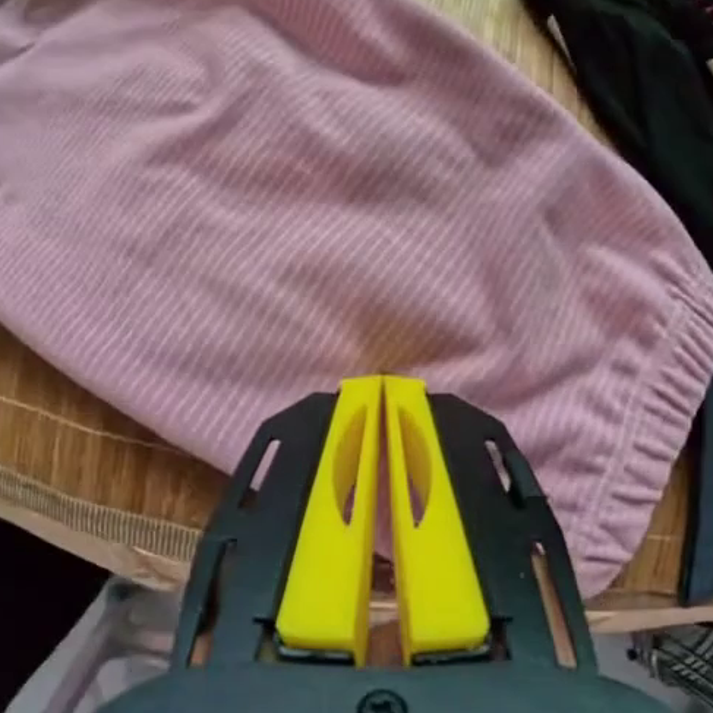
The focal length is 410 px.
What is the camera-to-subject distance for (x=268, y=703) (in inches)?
1.63

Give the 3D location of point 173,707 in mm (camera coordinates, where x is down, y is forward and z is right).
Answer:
(47, 40, -27)

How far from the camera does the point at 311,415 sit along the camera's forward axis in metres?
0.104

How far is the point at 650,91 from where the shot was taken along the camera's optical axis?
0.739ft

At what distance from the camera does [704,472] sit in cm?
19.7

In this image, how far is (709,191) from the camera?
0.221 meters

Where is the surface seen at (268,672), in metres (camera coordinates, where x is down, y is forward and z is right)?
(0.043, 0.045, -0.013)

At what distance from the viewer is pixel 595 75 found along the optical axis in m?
0.230

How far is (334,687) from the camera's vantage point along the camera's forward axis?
4.3 cm

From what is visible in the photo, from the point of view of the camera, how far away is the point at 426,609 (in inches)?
2.31

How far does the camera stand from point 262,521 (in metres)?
0.076
